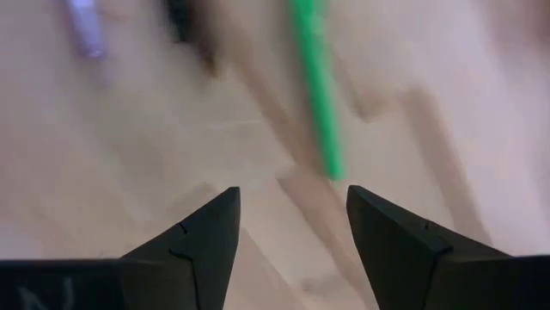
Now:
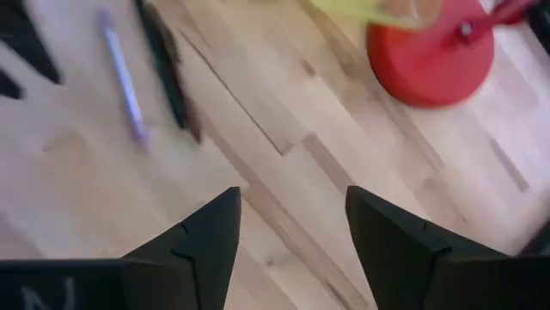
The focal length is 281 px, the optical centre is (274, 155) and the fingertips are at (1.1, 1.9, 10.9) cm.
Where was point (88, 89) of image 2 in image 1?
out of view
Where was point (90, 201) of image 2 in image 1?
out of view
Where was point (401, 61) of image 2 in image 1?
out of view
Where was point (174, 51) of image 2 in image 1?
out of view
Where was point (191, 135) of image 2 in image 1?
[198, 56]
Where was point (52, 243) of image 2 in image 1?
out of view
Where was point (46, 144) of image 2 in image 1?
out of view
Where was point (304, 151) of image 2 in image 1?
[402, 115]
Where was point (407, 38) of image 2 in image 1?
out of view
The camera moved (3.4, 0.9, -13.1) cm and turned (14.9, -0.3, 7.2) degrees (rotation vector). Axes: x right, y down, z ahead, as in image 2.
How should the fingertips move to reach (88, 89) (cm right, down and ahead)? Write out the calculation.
Same point in image 1: out of view, so can't triangulate
Estimated depth ≈ 25.8 cm
Right of the camera = (x − centre x) × depth ÷ focal length = (88 − 274) × 25.8 ÷ 281 = -17.1 cm
Down from the camera = (y − centre y) × depth ÷ focal length = (89 − 155) × 25.8 ÷ 281 = -6.1 cm
Offset = (right, down, depth) − fingertips = (-17.1, -6.1, 25.8) − (1.1, 1.9, 10.9) = (-18.2, -8.0, 14.9) cm
Is that point where the fingertips would close? no
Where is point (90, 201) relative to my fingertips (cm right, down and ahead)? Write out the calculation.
Same point in image 1: out of view, so can't triangulate
Estimated depth ≈ 25.4 cm
Right of the camera ≈ -16.8 cm
Down from the camera ≈ 4.2 cm
Offset = (right, down, depth) − fingertips = (-16.8, 4.2, 25.4) − (1.1, 1.9, 10.9) = (-17.9, 2.3, 14.5) cm
Is that point where the fingertips would close? no
